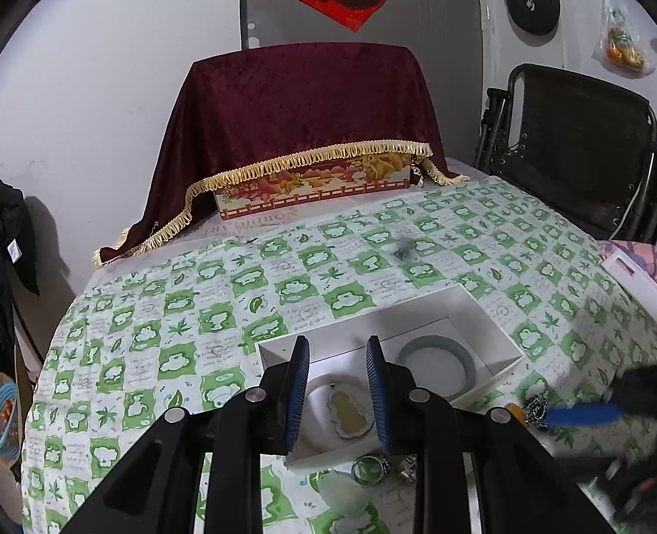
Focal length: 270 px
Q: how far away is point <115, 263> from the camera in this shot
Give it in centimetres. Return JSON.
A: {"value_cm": 40}
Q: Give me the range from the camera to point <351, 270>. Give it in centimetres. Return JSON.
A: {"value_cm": 32}
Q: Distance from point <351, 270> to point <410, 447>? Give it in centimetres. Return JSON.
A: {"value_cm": 26}
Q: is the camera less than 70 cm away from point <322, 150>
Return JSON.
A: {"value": true}
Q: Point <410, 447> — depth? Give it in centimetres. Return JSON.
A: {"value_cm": 6}
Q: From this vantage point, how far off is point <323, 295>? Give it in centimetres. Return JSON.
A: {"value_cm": 29}
